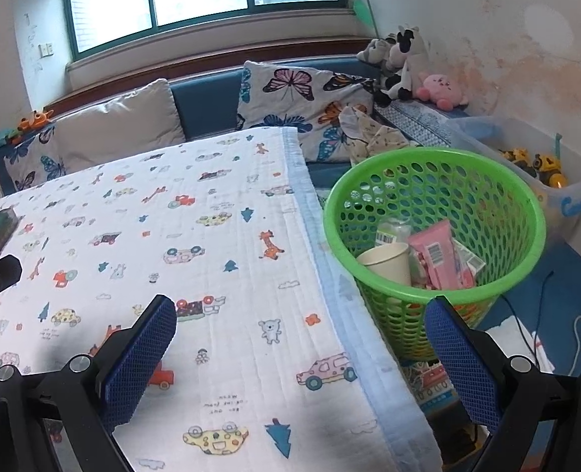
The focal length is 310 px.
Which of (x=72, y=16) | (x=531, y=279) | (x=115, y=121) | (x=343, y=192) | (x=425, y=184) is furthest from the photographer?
(x=72, y=16)

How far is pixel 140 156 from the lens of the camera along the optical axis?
638mm

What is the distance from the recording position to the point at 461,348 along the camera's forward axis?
3.15 inches

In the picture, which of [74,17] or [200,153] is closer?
[200,153]

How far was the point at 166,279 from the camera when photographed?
0.33m

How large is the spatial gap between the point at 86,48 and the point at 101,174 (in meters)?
1.87

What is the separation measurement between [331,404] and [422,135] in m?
1.06

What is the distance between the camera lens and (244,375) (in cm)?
23.4

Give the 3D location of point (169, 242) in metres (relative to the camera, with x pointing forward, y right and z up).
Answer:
(0.380, -0.157, -0.010)

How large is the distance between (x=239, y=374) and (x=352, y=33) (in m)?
2.18

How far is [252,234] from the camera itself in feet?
1.24

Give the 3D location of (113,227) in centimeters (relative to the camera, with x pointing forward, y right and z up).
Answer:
(42.0, -27.3, 0.8)

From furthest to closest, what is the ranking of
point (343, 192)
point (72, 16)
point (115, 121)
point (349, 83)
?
1. point (72, 16)
2. point (349, 83)
3. point (115, 121)
4. point (343, 192)

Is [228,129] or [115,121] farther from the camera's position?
[228,129]

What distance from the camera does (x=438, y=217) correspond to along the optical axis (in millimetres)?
465

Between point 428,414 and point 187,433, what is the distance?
0.35 metres

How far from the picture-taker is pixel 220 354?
0.25 meters

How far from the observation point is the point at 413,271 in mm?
402

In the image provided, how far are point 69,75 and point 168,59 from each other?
0.77 m

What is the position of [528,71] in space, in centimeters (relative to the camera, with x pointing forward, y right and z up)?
(64.2, 74.4, 49.6)

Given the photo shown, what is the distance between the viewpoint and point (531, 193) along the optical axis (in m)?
0.29

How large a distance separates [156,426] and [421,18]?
5.210ft

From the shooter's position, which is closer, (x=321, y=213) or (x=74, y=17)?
(x=321, y=213)
